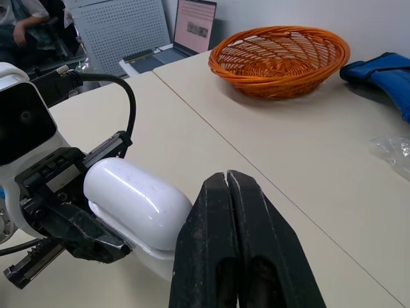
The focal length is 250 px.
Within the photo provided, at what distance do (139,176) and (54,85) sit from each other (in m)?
0.103

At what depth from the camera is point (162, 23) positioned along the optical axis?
4.467ft

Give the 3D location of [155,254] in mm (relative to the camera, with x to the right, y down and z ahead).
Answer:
(-18, 35, 89)

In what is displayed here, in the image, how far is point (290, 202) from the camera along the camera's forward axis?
32.8 cm

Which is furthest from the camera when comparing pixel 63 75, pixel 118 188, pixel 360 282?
pixel 360 282

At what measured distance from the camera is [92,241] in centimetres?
10.0

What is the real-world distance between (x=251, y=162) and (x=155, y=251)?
315mm

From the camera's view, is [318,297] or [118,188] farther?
[118,188]

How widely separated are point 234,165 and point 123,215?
12.04 inches

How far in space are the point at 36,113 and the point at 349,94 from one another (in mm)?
521

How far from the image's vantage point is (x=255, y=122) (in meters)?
0.462

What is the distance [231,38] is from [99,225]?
0.582 meters

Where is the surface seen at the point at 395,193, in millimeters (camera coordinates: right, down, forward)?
(246, 49, 323)

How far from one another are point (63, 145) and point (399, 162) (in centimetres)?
40.1

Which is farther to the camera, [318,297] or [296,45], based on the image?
[296,45]

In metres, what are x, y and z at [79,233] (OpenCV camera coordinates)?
(-0.055, 0.034, 0.108)

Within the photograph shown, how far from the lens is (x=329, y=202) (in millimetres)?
322

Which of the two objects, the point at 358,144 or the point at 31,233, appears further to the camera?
the point at 358,144

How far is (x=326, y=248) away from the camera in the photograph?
278mm

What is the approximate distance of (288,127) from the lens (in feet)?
1.453

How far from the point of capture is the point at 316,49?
0.557 meters

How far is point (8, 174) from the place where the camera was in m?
0.147

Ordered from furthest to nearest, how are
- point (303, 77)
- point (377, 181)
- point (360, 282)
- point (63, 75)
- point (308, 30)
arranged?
point (308, 30) → point (303, 77) → point (377, 181) → point (360, 282) → point (63, 75)
